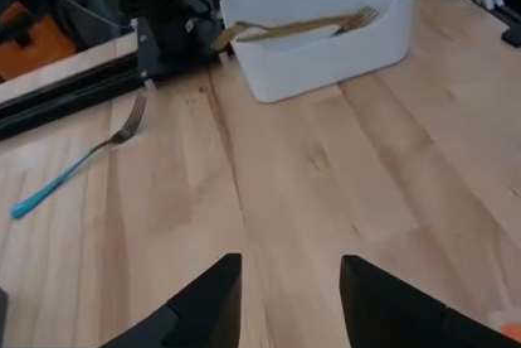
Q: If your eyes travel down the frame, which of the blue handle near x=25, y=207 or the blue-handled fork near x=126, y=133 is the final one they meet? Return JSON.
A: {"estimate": "the blue handle"}
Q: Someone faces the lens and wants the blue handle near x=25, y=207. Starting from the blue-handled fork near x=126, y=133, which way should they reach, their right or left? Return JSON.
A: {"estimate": "right"}
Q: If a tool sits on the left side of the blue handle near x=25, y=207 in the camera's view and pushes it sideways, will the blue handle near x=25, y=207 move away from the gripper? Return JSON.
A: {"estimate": "no"}
